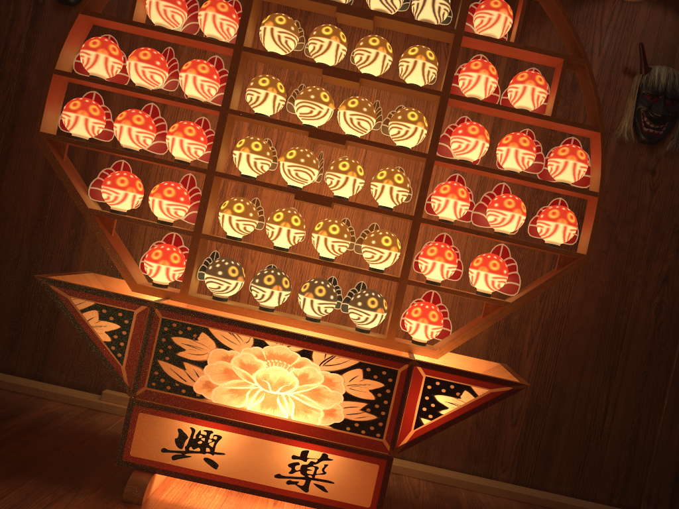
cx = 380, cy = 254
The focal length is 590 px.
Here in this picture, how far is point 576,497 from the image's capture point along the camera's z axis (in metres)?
2.68

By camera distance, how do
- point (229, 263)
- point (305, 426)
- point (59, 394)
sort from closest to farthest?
point (305, 426)
point (229, 263)
point (59, 394)

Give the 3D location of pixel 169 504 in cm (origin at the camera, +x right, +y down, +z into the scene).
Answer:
(-68, 80, 188)

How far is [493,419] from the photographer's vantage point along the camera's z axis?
2670 millimetres

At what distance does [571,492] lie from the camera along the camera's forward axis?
2.68 metres

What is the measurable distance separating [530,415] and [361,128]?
5.01 ft

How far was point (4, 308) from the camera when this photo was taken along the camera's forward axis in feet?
8.66

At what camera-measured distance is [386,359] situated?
1907mm

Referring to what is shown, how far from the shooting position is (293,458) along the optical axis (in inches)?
75.1

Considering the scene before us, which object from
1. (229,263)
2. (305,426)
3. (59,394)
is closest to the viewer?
(305,426)

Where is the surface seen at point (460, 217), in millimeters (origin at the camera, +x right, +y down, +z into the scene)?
(282, -132, 2069)

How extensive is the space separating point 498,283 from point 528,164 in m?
0.43

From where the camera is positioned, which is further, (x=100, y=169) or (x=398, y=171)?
(x=100, y=169)

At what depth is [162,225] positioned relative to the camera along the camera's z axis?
2019mm

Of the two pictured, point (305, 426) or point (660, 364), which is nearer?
point (305, 426)

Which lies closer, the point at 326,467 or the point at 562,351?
the point at 326,467

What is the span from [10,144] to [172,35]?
1.15 m

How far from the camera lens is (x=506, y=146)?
6.68ft

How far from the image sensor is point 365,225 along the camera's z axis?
2.65 metres

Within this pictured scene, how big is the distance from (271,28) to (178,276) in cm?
92

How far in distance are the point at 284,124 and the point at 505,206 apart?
32.1 inches

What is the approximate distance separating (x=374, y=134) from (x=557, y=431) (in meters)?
1.59

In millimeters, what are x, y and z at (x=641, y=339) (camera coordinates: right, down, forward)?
(1191, 386, 2674)
